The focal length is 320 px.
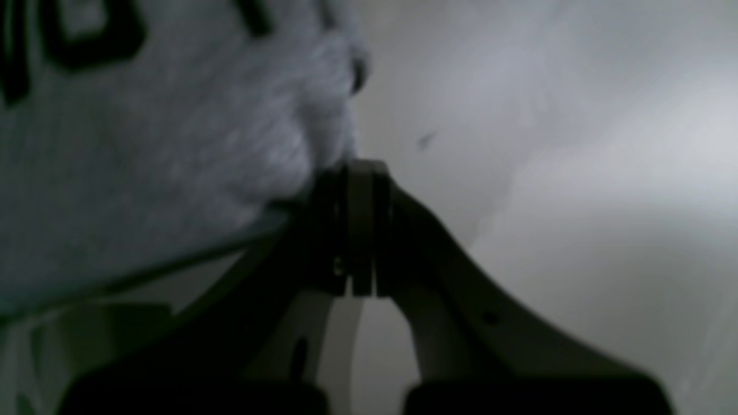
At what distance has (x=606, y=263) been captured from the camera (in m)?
0.130

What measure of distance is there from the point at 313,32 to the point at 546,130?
92 mm

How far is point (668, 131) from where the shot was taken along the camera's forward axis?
128mm

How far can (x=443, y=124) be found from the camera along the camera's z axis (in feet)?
0.377

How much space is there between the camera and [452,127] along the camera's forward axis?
115mm

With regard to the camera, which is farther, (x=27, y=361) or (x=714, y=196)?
(x=714, y=196)

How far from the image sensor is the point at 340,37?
4.22 inches

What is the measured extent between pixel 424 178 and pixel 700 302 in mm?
141

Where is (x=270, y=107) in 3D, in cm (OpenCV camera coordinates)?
(-3.2, -3.3, 10.2)

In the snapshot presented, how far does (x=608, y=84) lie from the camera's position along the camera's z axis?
0.402 feet

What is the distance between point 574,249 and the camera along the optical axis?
0.419 feet

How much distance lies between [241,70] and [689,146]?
0.179 meters

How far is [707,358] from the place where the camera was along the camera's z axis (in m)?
0.143

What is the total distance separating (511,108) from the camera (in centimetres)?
11.8

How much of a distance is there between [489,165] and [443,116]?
0.084ft

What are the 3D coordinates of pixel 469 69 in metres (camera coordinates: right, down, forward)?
(0.036, -0.050, 0.114)

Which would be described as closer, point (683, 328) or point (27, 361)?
point (27, 361)

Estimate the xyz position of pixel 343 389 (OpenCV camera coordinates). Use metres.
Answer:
(-0.010, 0.068, 0.119)

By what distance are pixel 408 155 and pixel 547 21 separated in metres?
0.073

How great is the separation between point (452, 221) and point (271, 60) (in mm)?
84
